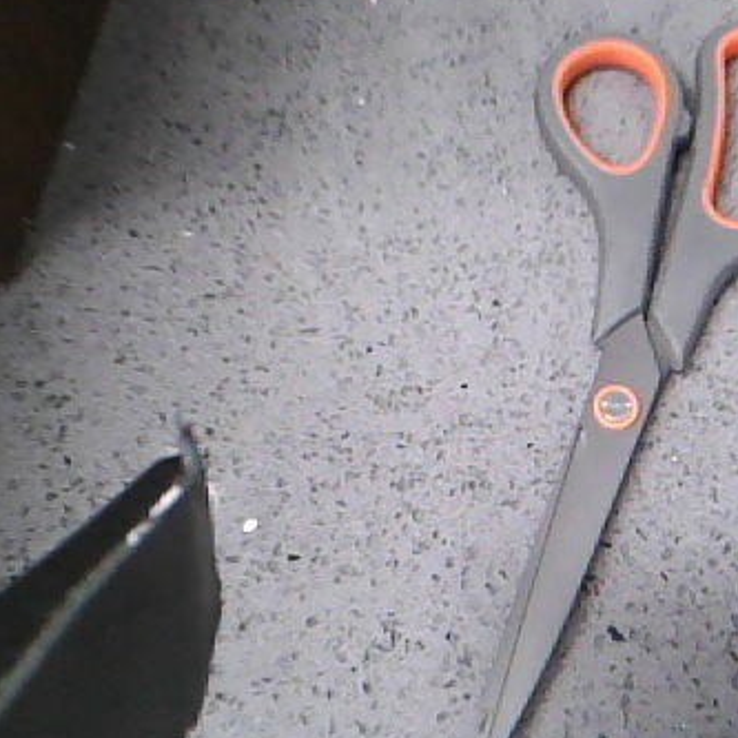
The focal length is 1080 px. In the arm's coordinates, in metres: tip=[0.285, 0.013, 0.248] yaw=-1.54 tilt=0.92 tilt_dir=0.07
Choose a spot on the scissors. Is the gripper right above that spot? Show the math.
Scissors: pixel (652, 313)
Where the gripper would land: (546, 710)
Offset right in the picture ≈ 0.030 m
Offset up in the picture ≈ 0.085 m
Picture right, in the arm's axes = (cos(yaw), sin(yaw)) = (cos(-1.54), sin(-1.54)) = (0.031, -1.000)
Picture up, in the arm's axes = (-sin(yaw), cos(yaw)) = (1.000, 0.031)
Move = offset right · picture right + offset up · picture up = 0.030 · (0.031, -1.000) + 0.085 · (1.000, 0.031) = (0.086, -0.027) m
New position = tip + move = (0.285, 0.013) + (0.086, -0.027) = (0.371, -0.014) m
Distance to move = √(0.086² + (-0.027)²) = 0.090 m
Lined up (within 0.02 m)? 0.090 ≥ 0.02, so no
